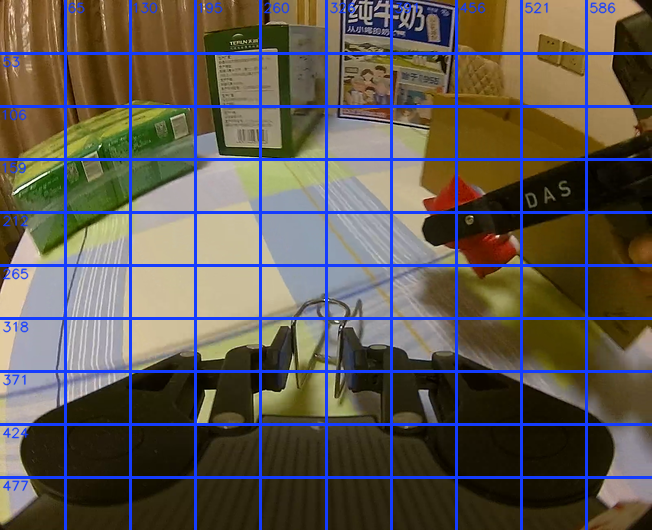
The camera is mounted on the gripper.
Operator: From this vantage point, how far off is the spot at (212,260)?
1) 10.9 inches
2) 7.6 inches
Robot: 1)
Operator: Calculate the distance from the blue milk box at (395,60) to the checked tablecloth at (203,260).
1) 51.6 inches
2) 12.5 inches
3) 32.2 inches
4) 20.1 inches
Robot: 4)
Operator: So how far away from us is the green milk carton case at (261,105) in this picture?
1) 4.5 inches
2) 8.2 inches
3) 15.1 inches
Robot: 3)
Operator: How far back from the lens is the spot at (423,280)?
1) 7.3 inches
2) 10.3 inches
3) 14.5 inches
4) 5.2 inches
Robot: 2)
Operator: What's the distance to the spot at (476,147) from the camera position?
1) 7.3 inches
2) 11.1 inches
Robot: 2)
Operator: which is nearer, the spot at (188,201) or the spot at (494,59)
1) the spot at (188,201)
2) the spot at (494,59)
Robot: 1)
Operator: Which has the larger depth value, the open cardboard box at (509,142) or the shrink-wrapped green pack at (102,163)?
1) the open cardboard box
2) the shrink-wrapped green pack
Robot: 2)
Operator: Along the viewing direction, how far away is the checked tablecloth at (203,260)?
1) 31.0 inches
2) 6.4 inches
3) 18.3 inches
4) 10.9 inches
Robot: 4)
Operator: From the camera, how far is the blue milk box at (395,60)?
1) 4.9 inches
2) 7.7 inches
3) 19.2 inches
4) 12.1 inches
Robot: 3)
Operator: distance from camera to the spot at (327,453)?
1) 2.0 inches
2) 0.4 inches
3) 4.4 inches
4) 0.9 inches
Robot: 1)
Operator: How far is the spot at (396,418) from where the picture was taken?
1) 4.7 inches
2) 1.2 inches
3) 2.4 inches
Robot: 3)
